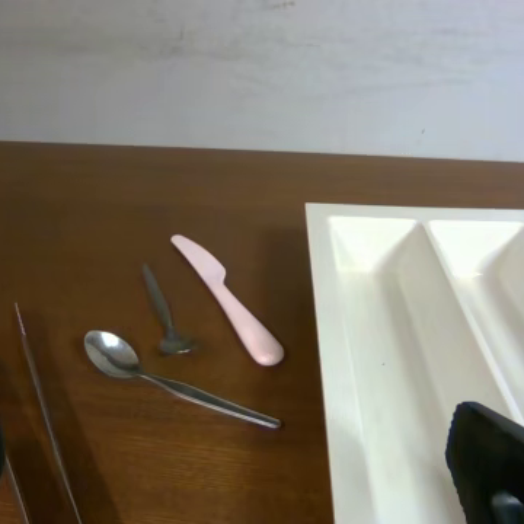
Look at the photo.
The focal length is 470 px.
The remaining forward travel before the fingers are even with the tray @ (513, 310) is 9.4 inches.
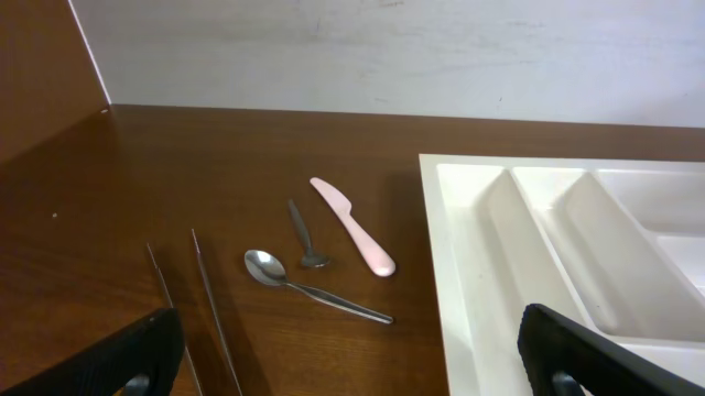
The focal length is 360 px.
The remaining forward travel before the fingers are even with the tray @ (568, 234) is 9.4 inches.
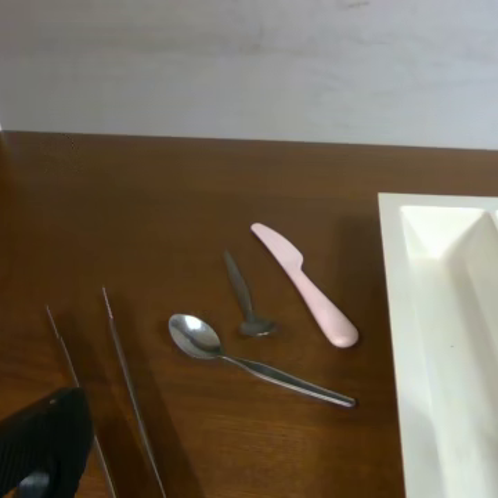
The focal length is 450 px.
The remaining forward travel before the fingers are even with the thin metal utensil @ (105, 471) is 3.8 inches.
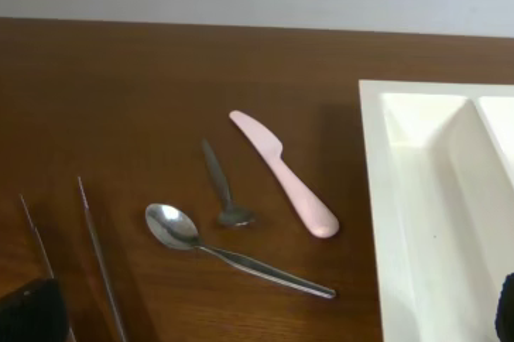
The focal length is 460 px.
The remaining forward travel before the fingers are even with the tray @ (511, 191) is 7.0 inches.
